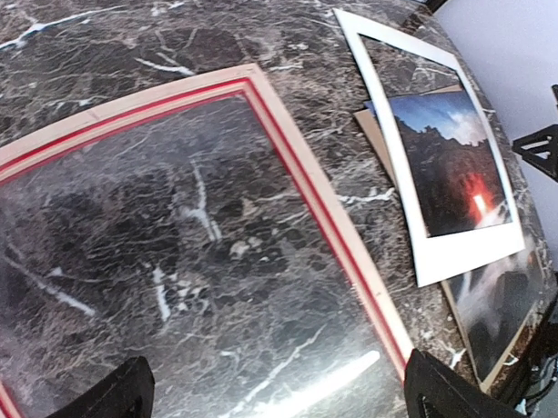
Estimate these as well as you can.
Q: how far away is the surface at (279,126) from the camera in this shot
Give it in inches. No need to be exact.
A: about 11in
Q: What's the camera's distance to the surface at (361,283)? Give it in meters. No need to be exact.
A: about 0.26m
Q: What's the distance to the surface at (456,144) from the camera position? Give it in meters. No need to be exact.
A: about 0.41m
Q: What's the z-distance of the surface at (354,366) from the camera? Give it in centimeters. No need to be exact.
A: about 25cm
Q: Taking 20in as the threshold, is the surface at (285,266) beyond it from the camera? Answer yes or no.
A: no
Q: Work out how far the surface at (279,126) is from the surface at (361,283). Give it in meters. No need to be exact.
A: about 0.16m
